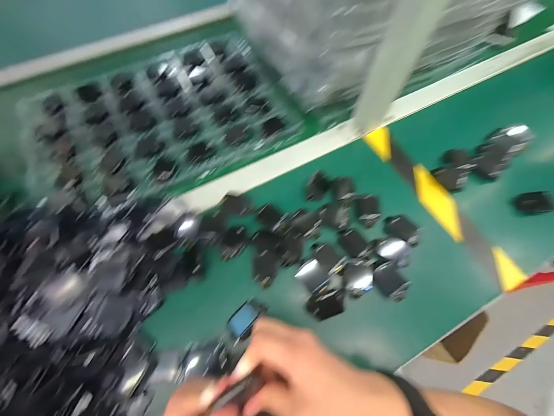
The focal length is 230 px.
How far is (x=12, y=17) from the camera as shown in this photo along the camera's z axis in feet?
2.50

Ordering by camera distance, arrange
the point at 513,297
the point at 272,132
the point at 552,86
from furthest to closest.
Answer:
the point at 513,297 → the point at 552,86 → the point at 272,132

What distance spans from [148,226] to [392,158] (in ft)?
1.31

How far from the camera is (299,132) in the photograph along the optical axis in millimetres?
419

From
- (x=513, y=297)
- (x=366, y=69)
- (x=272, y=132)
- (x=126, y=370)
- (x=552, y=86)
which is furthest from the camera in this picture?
(x=513, y=297)

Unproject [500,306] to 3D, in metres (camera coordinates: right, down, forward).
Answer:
(0.904, 0.399, 0.952)

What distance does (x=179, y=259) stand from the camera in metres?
0.32

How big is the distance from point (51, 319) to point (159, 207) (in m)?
0.17

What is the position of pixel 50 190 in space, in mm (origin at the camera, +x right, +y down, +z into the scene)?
(-363, -28, 377)

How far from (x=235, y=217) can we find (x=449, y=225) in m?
0.32

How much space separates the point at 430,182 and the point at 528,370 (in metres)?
1.10

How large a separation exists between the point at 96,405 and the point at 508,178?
98.9cm

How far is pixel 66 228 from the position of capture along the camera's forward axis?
314 millimetres

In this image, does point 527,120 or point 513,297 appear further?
point 513,297

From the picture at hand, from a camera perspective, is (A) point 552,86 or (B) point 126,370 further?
(A) point 552,86

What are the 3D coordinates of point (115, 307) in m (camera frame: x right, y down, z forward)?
(-0.195, 0.120, 0.285)

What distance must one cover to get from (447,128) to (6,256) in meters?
0.95

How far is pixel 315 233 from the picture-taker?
0.34 metres

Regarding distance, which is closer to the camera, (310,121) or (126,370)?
(126,370)

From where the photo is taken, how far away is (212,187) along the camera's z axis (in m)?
0.38

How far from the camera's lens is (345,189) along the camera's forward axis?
14.45 inches

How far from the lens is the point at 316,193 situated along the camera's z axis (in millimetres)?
365

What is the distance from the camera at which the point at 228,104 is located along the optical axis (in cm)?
43.8
